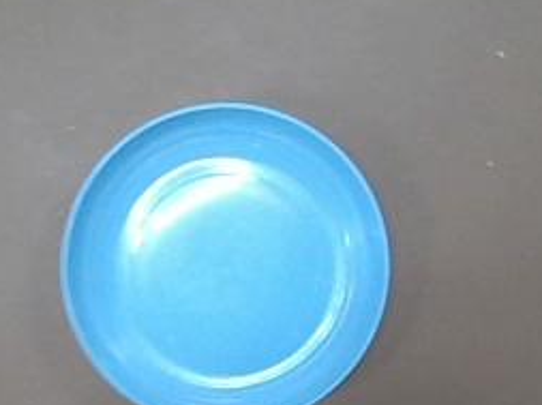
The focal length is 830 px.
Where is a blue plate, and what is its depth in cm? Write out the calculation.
Pixel: (226, 249)
Edges: (110, 382), (340, 152)
Size in pixels = sqrt((340 - 110)^2 + (382 - 152)^2) = 325 px
True size: about 19.8 cm
Depth = focal length * true size / size in pixels = 830 * 19.8 / 325 = 50.6 cm
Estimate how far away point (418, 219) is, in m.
0.522
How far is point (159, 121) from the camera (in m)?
0.496
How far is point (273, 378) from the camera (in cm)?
52.6
